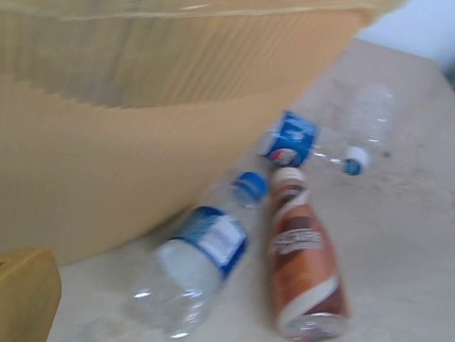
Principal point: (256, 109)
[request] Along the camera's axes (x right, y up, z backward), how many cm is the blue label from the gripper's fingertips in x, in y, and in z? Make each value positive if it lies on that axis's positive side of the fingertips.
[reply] (-3.2, -6.2, -21.8)
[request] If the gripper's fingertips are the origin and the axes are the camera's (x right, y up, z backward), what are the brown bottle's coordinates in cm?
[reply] (3.8, -9.1, -24.5)
